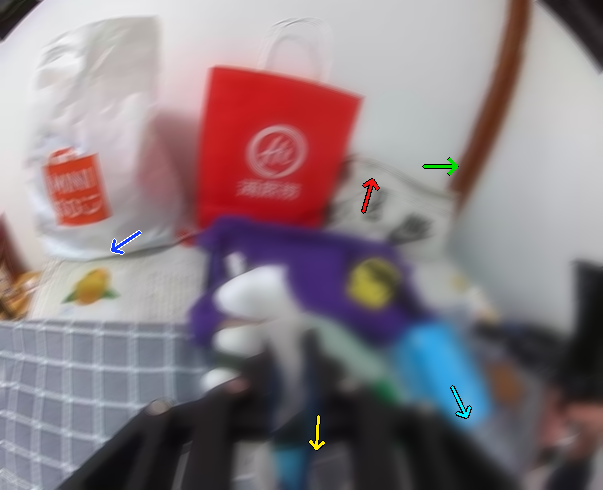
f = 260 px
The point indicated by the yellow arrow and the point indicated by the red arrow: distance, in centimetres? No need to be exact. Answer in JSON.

{"answer_cm": 44}

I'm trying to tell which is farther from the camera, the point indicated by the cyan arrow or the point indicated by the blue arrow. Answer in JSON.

{"answer": "point indicated by the blue arrow"}

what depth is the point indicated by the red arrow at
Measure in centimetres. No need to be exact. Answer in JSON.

{"answer_cm": 47}

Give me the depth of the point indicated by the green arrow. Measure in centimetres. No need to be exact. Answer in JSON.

{"answer_cm": 67}

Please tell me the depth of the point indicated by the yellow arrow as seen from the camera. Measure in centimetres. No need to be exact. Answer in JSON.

{"answer_cm": 20}

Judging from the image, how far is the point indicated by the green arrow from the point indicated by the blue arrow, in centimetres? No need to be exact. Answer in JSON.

{"answer_cm": 89}

